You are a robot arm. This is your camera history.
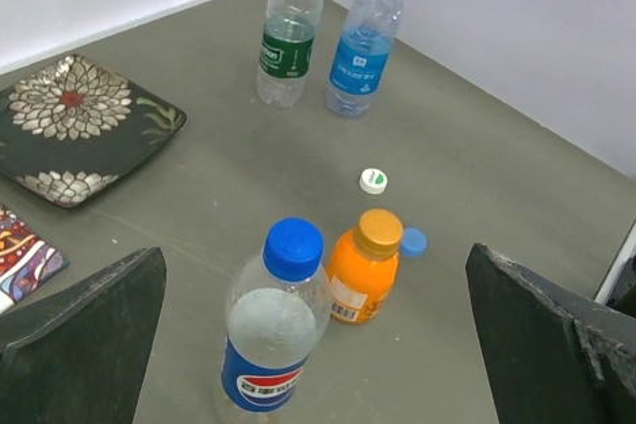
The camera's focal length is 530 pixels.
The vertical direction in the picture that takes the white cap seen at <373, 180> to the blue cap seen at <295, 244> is down.
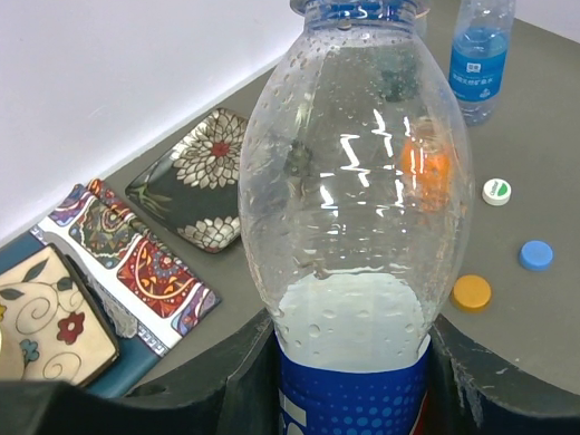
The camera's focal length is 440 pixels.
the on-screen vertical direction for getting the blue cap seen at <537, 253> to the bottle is up
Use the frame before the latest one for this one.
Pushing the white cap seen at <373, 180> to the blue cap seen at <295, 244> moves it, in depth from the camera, closer
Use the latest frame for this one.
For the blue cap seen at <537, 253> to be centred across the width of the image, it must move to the left.
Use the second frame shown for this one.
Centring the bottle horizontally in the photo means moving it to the left.
